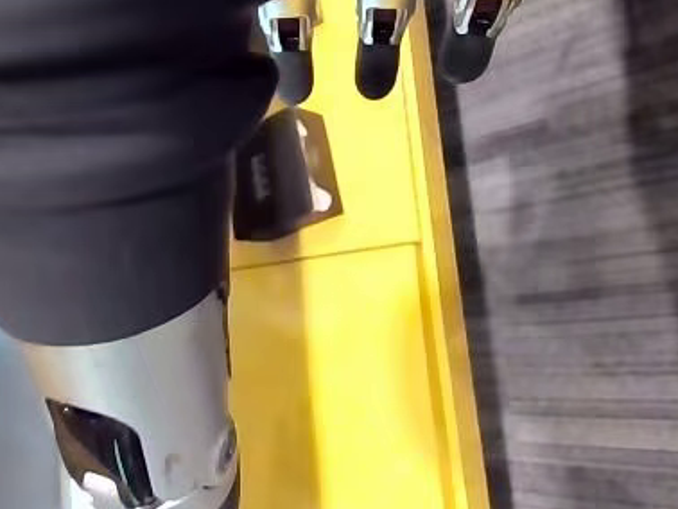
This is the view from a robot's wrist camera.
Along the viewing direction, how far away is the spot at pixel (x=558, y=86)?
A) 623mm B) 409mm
A)
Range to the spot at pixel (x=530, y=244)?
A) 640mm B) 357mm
A)
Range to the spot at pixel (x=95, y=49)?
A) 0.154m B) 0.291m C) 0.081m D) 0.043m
D)
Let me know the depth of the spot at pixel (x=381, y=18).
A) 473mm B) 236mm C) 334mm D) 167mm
D)
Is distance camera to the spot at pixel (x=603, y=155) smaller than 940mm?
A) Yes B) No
A)
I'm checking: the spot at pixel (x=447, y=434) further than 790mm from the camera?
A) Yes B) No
B)
